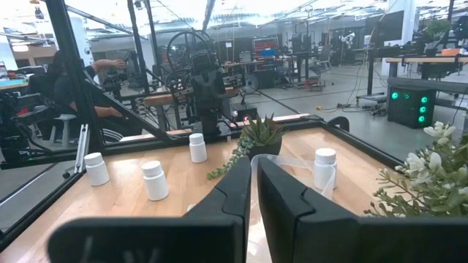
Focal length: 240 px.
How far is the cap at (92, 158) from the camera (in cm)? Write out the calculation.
Physical span ≈ 3.6 cm
Edge pixels: (85, 161), (101, 156)
Span in pixels = √((101 - 85)² + (161 - 156)²) = 17 px
Distance from the camera = focal length · physical span / span in pixels = 240 · 3.6 / 17 = 50.8 cm
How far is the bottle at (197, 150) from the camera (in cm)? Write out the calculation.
Physical span ≈ 7.5 cm
Edge pixels: (195, 134), (199, 162)
Span in pixels = √((199 - 195)² + (162 - 134)²) = 28 px
Distance from the camera = focal length · physical span / span in pixels = 240 · 7.5 / 28 = 64.3 cm
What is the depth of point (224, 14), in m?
4.29
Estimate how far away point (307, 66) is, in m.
4.69
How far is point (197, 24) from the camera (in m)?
3.93
